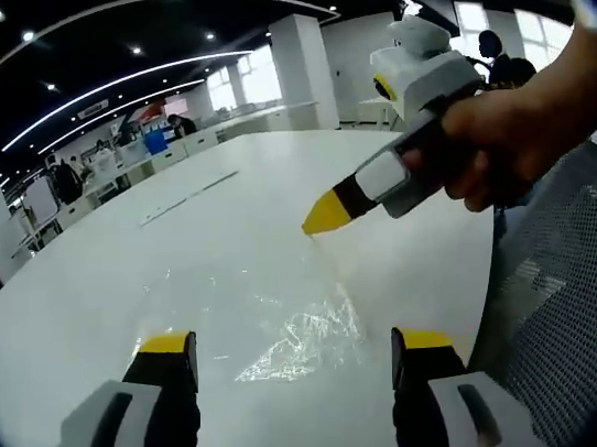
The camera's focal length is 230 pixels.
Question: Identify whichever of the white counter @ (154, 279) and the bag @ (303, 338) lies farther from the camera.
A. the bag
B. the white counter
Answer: B

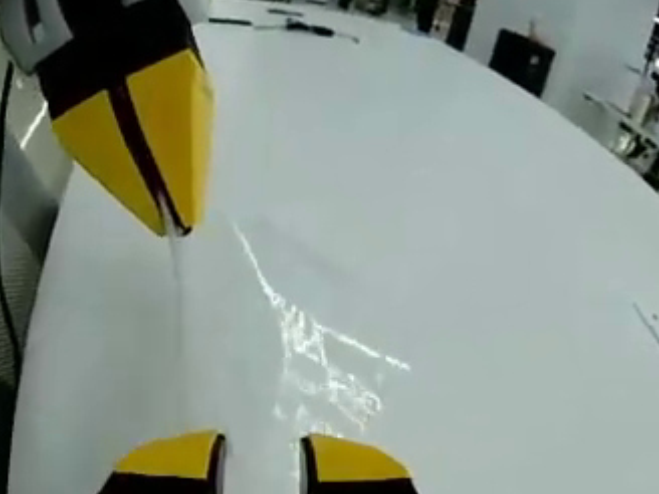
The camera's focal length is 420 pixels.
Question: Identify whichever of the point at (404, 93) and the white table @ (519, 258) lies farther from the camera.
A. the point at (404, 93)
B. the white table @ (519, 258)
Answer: A

